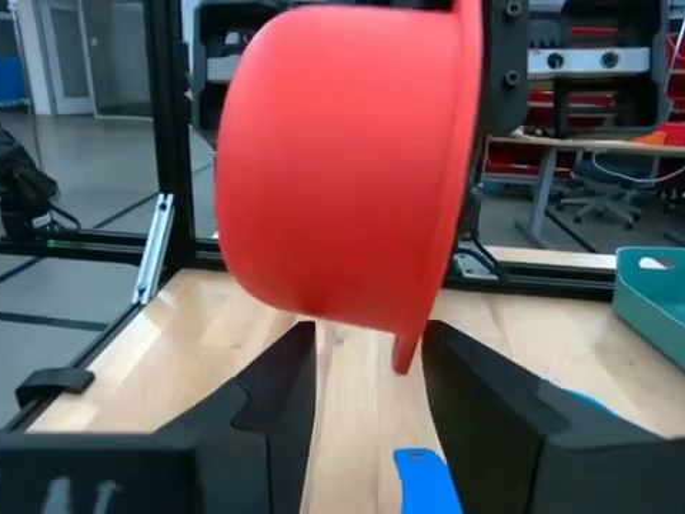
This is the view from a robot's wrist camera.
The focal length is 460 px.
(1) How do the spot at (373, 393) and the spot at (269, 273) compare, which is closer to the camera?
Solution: spot at (269, 273)
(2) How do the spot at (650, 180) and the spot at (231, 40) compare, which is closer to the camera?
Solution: spot at (231, 40)
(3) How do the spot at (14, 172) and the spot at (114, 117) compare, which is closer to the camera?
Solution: spot at (14, 172)
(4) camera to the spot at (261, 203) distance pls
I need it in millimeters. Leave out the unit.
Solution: 89
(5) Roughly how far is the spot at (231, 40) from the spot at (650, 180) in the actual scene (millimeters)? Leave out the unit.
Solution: 3882
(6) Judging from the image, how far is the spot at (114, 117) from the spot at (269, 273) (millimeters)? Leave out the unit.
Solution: 6404
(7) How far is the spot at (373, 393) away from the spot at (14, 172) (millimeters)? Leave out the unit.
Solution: 564
